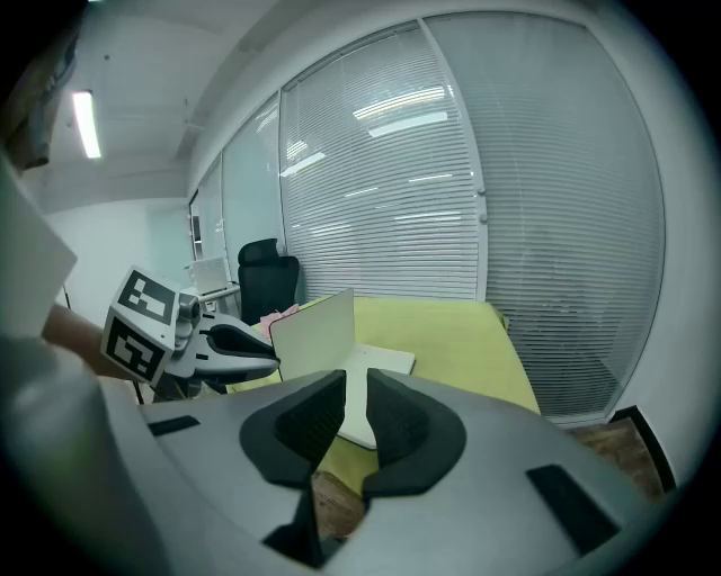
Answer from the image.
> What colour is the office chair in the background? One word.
Black
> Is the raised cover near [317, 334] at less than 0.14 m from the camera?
no
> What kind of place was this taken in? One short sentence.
It's an indoor office-like room with glass partitions and blinds.
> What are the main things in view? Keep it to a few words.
Two grippers, open white box, table, office chair, window blinds
